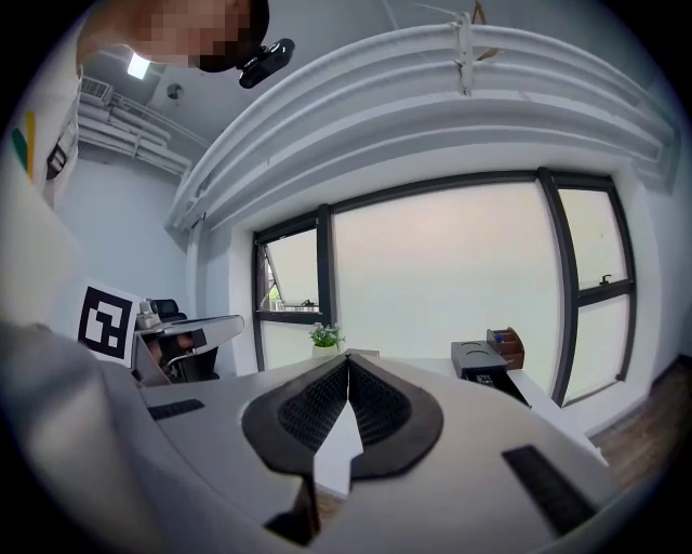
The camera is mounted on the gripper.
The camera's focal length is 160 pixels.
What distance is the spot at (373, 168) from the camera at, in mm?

Looks like 839 mm.

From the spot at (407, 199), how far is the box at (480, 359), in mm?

1042 mm

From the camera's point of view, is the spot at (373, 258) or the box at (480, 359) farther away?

It's the spot at (373, 258).

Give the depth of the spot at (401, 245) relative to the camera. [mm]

Looks like 1059 mm.

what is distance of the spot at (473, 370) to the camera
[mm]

375 mm, roughly.

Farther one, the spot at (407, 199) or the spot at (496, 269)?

The spot at (407, 199) is the more distant one.

